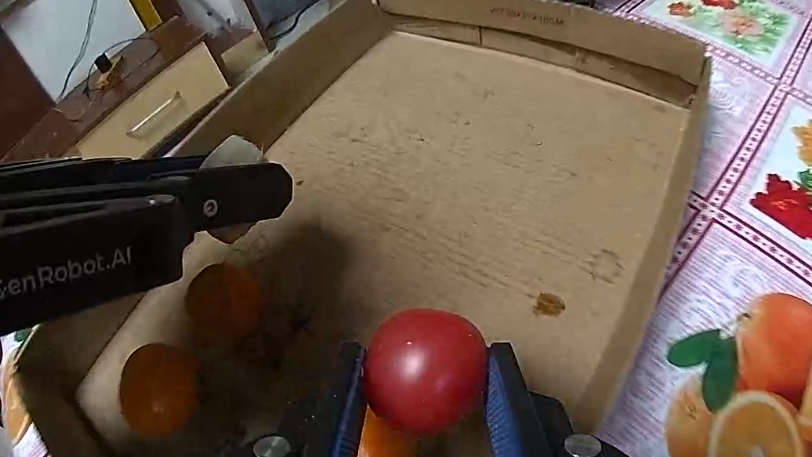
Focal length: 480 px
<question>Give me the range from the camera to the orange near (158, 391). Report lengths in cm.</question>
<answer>Around 14.7 cm</answer>
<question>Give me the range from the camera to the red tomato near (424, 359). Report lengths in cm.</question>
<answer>Around 10.6 cm</answer>
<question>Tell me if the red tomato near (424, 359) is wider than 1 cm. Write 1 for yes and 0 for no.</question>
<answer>1</answer>
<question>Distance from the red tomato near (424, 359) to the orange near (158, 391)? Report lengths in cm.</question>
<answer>Around 10.6 cm</answer>
